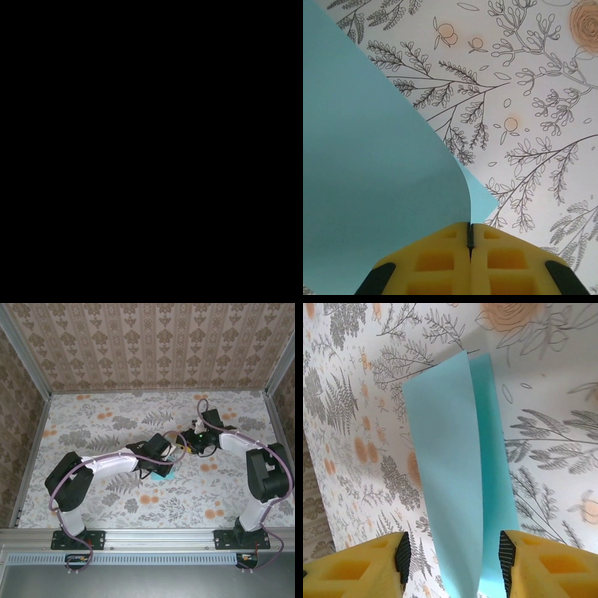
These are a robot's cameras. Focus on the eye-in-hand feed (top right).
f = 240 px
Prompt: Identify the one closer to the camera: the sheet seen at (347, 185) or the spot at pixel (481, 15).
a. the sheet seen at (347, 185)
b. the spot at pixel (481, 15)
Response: a

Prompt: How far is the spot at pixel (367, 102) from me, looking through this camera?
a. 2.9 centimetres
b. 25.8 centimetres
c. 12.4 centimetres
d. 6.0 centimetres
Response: c

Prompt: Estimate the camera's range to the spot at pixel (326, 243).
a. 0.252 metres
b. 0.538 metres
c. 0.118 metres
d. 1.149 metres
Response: c

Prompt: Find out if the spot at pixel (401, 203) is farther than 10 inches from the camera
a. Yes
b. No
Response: b

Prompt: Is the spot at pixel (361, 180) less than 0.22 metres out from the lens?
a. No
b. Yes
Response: b

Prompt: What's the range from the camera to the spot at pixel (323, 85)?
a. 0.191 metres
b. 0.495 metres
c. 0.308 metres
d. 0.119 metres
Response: d

